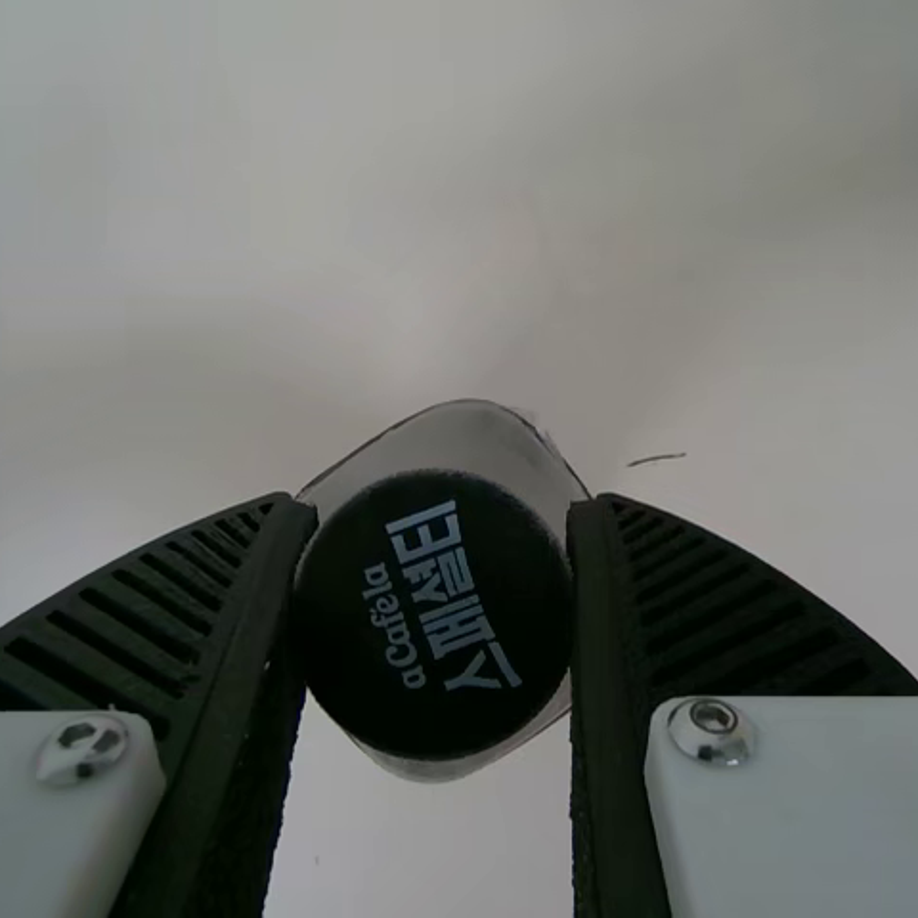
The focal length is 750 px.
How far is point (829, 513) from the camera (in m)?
0.286
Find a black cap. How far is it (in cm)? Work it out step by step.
Location: (433, 588)
Endpoints: (433, 471), (433, 760)
Span in pixels = 760 − 471 = 289 px
True span ≈ 4.1 cm
Distance from the camera = focal length × true span / span in pixels = 750 × 4.1 / 289 = 10.6 cm
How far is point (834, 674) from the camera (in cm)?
8.2
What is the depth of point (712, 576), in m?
0.099
